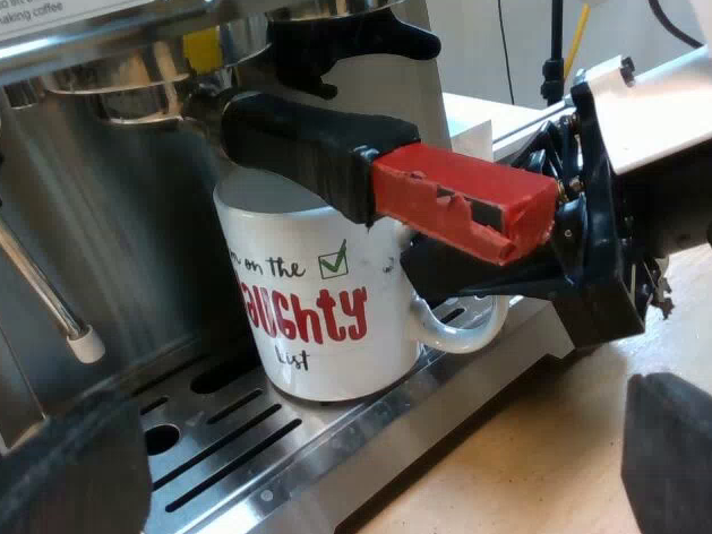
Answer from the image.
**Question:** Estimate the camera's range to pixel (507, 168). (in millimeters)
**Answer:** That's 171 millimeters.

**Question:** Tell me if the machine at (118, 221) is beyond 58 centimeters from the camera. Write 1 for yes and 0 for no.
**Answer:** 0

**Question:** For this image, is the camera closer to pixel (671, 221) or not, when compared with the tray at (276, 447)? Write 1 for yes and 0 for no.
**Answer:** 1

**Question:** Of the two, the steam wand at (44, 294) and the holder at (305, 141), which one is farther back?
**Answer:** My answer is the steam wand.

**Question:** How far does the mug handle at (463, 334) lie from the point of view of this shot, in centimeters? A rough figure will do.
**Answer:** The depth is 30 centimeters.

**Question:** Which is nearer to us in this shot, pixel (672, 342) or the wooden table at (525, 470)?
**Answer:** The closer one is the wooden table at (525, 470).

